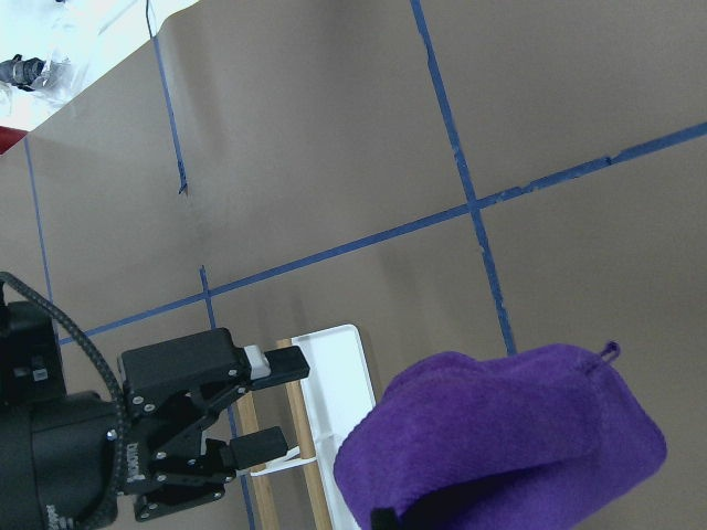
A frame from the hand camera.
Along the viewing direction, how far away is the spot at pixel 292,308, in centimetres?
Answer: 64.9 centimetres
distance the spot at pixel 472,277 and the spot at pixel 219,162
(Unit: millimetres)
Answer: 393 millimetres
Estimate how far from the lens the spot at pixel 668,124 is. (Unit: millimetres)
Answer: 430 millimetres
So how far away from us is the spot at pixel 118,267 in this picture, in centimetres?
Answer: 83.7 centimetres
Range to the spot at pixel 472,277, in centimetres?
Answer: 52.3 centimetres
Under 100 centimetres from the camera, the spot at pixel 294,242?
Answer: yes
